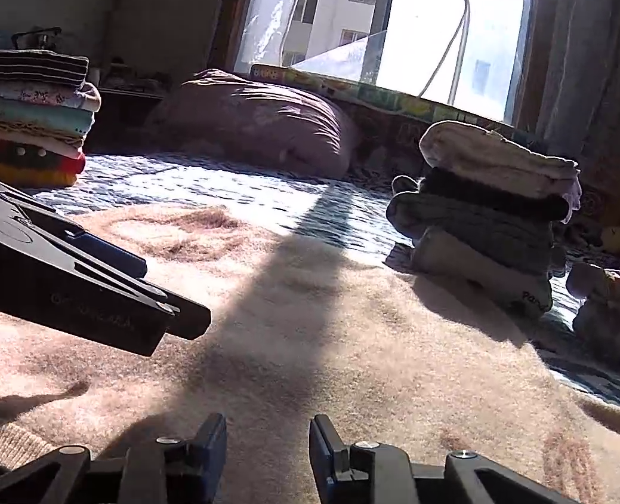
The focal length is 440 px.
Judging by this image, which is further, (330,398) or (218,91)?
(218,91)

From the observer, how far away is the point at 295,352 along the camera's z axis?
26.6 centimetres

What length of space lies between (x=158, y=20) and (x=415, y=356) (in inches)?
91.85

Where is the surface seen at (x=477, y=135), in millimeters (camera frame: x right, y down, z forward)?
(240, -171, 593)

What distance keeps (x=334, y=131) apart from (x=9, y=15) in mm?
1537

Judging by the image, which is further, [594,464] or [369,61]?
[369,61]

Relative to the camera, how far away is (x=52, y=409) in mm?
168

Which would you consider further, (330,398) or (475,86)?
(475,86)

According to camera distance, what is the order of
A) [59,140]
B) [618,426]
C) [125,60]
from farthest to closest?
[125,60], [59,140], [618,426]

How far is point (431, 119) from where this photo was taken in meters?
1.774

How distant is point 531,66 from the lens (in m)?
1.645

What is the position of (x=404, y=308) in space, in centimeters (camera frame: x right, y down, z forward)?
(8.2, 4.7, 37.7)

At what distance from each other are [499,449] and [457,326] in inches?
6.56

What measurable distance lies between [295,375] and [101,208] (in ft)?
1.240

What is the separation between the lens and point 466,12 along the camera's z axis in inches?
65.32

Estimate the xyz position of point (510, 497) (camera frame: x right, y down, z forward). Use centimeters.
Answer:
(3.8, 4.3, 6.6)

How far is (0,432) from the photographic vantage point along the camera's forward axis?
14.1 centimetres

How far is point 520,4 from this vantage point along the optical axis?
5.397ft

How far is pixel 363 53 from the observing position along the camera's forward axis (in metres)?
1.831

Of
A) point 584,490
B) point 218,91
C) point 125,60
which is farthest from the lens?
point 125,60

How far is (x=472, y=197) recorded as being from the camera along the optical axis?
1.910ft

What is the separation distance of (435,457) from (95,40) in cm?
252.5

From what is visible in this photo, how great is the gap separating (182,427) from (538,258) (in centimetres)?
49.3
